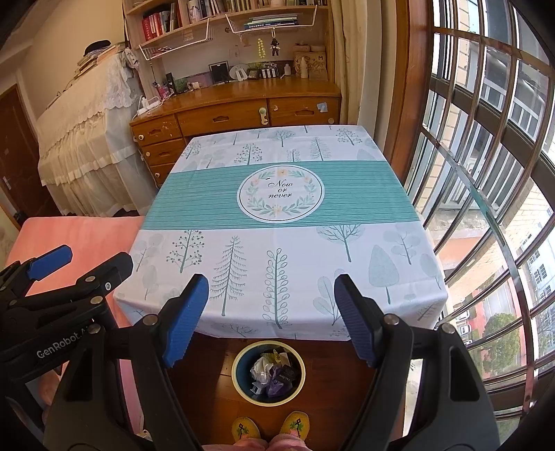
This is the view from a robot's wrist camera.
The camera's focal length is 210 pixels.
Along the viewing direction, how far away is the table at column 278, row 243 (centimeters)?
Roughly 43.5 cm.
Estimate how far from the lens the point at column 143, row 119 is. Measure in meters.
1.028 m.
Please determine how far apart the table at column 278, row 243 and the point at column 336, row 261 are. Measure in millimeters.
~123 mm
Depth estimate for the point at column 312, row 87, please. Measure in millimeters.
Close to 972 mm.
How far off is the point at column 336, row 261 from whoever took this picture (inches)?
That's 15.3 in.
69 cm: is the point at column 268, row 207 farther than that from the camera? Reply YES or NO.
NO
